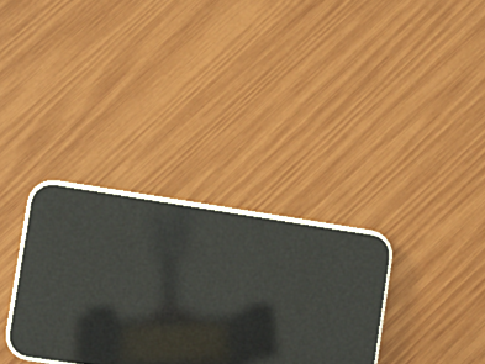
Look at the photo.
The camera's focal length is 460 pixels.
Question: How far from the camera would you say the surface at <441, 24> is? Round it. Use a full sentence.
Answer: The camera sees the surface at <441, 24> at a depth of 22 centimeters.

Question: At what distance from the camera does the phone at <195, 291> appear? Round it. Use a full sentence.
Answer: The phone at <195, 291> is at a depth of 18 centimeters.

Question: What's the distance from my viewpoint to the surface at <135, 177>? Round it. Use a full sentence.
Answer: The surface at <135, 177> lies at roughly 19 centimeters from the camera.

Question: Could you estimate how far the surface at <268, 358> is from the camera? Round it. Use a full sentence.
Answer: Along the camera's viewing axis, the surface at <268, 358> is 18 centimeters out.

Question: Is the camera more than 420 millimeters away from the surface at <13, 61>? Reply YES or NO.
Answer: NO.

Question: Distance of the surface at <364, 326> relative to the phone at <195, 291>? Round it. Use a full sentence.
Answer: From the phone at <195, 291> to the surface at <364, 326> it is 7 centimeters.

